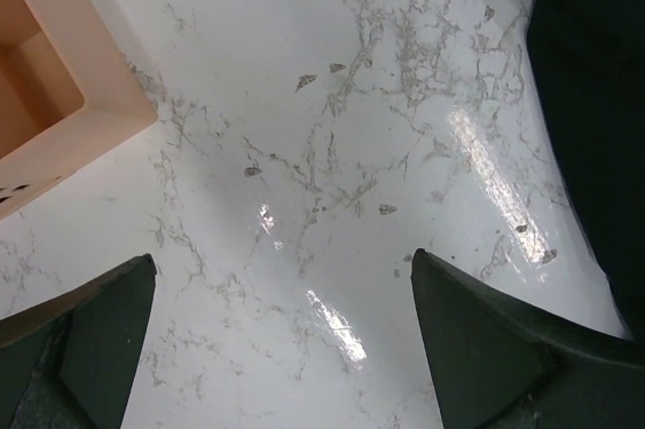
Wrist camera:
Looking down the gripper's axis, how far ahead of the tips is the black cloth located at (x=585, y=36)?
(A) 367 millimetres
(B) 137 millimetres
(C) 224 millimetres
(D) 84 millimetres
(B) 137 millimetres

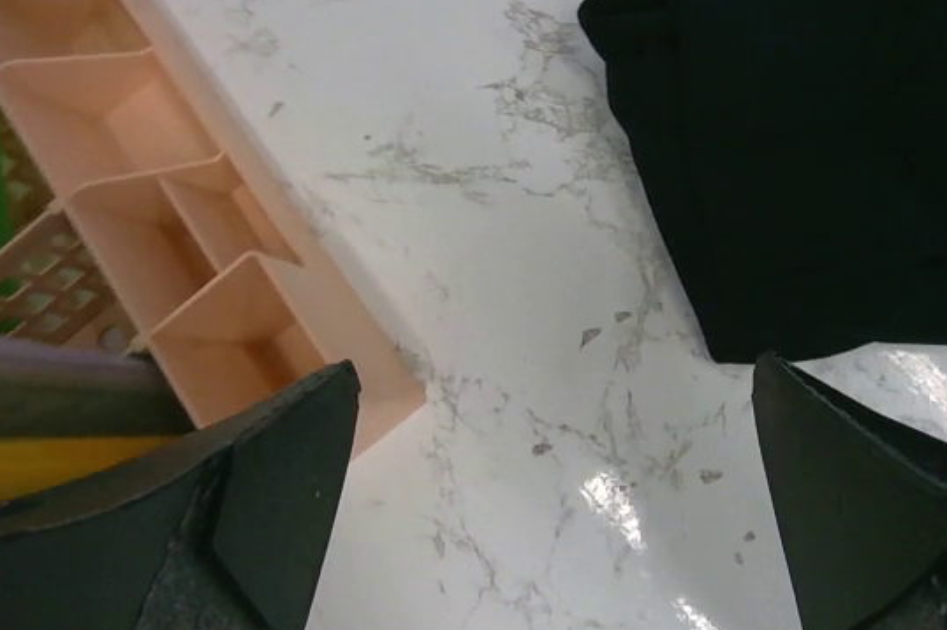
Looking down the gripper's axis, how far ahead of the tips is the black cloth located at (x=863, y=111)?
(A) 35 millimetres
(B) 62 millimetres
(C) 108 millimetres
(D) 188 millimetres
(D) 188 millimetres

